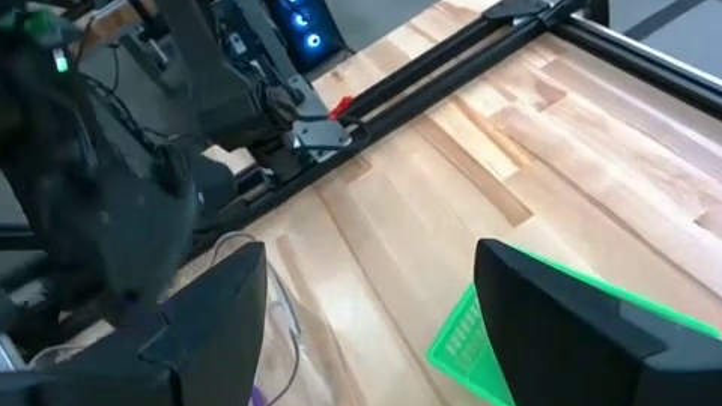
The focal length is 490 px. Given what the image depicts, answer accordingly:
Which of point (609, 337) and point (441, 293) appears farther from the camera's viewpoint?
point (441, 293)

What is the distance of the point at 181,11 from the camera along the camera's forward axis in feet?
1.430

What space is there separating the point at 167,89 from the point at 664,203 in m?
2.445

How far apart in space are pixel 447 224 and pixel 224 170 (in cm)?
24.5

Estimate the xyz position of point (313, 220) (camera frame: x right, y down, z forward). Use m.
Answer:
(-0.056, 0.019, 0.566)

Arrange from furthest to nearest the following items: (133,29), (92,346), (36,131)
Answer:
1. (133,29)
2. (36,131)
3. (92,346)

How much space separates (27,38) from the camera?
22.3 centimetres

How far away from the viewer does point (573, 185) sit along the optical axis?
47.3 cm

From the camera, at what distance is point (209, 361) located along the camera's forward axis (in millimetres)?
70

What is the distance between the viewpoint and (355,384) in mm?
433

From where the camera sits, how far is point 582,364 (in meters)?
0.072

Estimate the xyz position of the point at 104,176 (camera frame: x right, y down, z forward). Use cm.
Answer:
(-13.8, -1.4, 25.5)

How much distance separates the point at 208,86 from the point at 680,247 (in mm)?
439

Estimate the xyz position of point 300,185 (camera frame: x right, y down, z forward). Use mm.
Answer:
(-75, -22, 595)

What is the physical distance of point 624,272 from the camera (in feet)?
1.346

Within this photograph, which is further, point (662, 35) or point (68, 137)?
point (662, 35)

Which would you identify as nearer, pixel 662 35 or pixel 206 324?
pixel 206 324

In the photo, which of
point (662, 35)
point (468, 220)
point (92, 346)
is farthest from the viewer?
point (662, 35)

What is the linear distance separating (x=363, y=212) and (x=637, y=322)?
0.477 meters

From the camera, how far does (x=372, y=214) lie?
21.29 inches

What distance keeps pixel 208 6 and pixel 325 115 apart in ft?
0.669

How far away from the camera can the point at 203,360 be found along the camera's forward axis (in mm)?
67

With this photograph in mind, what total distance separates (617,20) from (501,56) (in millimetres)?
1504
